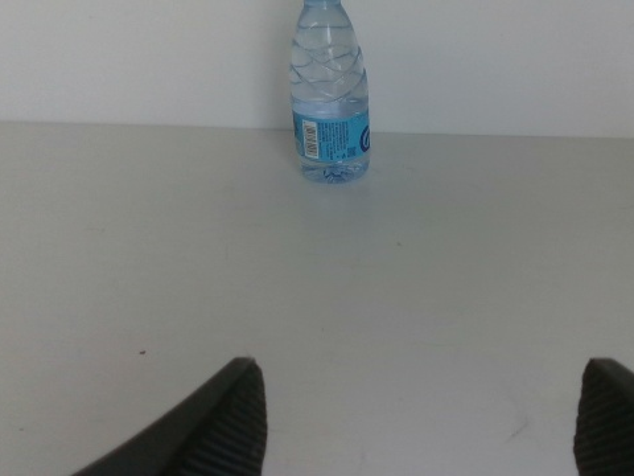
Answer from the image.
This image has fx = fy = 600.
1. Side of the bottle with respect to the end effector: left or right?
left
2. How far should the end effector advance along its axis to be level with the bottle? I need it in centimeters.
40.3
3. In the end effector frame, what up/down move lines me up with the bottle? I need it in centimeters. Positive means up.
+3.9
